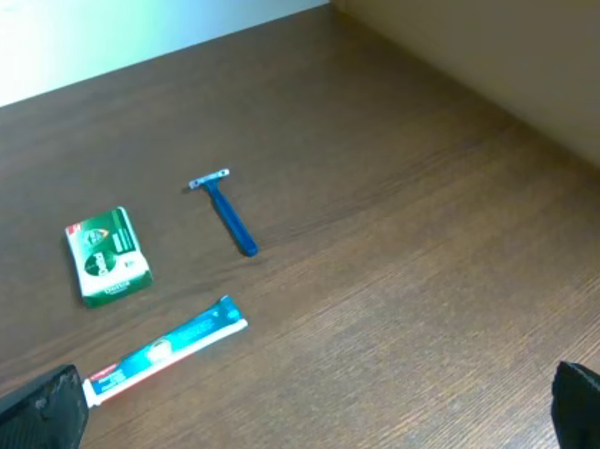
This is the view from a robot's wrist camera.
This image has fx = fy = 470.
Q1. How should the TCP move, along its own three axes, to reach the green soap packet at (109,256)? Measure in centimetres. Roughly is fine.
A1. Move 18cm left, 13cm down and 29cm forward.

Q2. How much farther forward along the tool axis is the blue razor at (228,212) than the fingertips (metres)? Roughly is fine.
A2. 0.36m ahead.

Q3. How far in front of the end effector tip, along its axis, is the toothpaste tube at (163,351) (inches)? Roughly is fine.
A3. 8in forward.

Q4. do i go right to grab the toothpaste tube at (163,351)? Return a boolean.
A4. False

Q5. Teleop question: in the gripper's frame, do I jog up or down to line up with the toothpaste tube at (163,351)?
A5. It's down.

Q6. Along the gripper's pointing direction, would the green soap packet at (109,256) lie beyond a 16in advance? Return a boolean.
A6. False

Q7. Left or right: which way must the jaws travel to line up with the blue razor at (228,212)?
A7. Left, I think.

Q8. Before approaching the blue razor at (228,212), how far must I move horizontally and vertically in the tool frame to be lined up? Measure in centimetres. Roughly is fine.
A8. It's 8cm left and 12cm down.

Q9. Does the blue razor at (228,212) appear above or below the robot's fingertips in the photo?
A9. The blue razor at (228,212) appears above the robot's fingertips in the photo.

